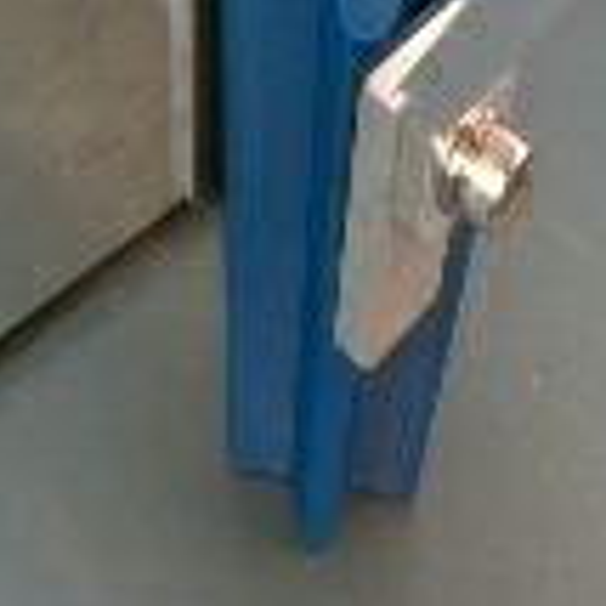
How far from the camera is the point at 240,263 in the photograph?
16.2 cm

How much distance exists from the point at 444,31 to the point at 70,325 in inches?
5.29

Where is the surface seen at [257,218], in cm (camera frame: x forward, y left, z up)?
(15.5, 0.8, 1.1)

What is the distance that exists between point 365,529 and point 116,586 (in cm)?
5.5

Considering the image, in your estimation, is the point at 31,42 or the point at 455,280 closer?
the point at 455,280

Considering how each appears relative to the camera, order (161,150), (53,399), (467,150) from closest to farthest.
(467,150), (53,399), (161,150)

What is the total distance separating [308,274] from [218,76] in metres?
0.030

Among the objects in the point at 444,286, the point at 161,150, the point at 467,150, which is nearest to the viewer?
the point at 467,150

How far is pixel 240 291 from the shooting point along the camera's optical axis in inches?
6.55

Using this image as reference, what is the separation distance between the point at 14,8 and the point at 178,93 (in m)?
0.086

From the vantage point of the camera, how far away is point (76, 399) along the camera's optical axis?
21.0 cm

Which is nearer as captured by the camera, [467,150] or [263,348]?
[467,150]

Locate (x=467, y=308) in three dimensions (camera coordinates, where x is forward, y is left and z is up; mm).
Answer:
(229, -41, -1)

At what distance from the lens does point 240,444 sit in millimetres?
189

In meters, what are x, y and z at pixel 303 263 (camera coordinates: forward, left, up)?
(0.159, 0.000, 0.005)

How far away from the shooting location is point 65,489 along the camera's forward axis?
0.646ft

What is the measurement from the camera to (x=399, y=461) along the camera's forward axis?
190mm

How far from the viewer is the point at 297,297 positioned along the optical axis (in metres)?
0.164

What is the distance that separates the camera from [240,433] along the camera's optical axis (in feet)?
0.617

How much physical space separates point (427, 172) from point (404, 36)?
18 mm

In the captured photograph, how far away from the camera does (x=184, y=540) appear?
0.626 feet

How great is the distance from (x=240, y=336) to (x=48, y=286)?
6.8cm
